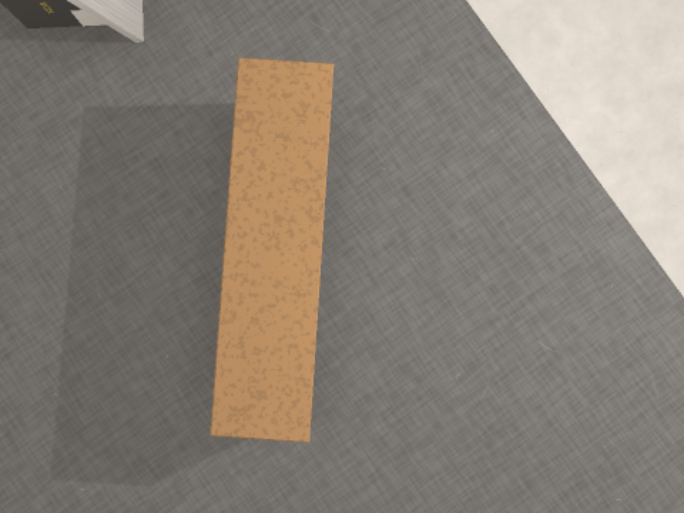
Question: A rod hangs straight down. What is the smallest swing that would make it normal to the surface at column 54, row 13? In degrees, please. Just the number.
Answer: 90

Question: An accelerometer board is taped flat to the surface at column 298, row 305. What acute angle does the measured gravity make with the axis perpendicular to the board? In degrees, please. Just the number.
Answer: 0

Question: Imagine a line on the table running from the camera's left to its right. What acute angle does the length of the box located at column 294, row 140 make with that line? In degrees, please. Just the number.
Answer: 86

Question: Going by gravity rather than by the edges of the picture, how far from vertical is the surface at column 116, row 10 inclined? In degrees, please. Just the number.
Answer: 22

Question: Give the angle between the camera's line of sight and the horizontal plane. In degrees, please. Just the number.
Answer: 85

